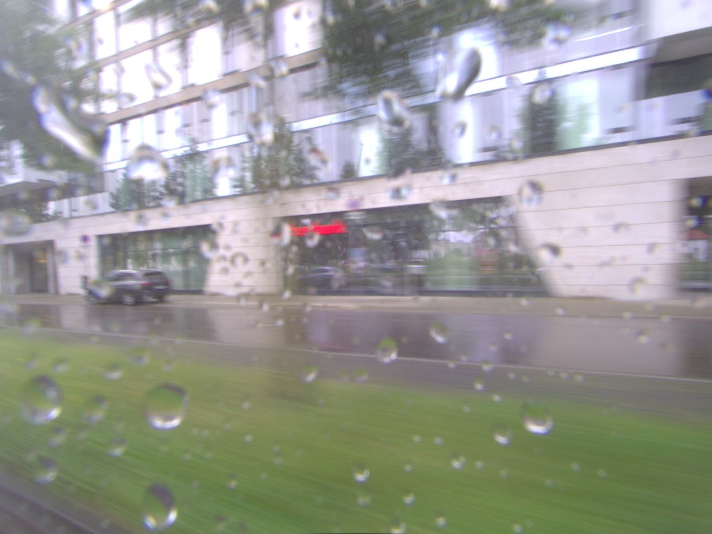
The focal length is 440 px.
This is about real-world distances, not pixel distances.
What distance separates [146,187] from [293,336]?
80.9 feet

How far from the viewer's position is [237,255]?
2141 centimetres

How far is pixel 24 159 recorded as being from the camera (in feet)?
36.4

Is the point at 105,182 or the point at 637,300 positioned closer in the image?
the point at 637,300

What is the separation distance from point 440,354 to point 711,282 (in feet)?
41.7

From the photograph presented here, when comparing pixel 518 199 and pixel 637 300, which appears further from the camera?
pixel 518 199

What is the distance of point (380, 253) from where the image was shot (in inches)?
708

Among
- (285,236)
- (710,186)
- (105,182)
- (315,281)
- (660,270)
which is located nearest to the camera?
(285,236)

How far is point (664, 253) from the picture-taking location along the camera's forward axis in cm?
1324

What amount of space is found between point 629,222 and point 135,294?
18.7 m

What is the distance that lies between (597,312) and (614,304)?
176 cm

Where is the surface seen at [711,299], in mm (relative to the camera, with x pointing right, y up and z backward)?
(10455, -917, -12878)

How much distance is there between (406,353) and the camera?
25.1ft

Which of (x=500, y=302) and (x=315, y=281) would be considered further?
(x=315, y=281)

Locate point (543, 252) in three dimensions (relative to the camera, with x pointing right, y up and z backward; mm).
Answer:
(6363, 454, -14862)

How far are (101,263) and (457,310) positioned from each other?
23.7 m

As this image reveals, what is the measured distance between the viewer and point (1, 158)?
8.49 metres

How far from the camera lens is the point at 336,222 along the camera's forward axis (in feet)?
61.2

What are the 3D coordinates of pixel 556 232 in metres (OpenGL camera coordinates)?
(6.71, 1.10, -14.65)

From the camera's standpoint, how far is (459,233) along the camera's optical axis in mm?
16759

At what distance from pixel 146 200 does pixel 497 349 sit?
23.2 meters

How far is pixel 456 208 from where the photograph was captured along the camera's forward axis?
1678 centimetres

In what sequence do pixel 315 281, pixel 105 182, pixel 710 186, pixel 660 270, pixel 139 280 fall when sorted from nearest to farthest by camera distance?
pixel 660 270 < pixel 710 186 < pixel 139 280 < pixel 315 281 < pixel 105 182
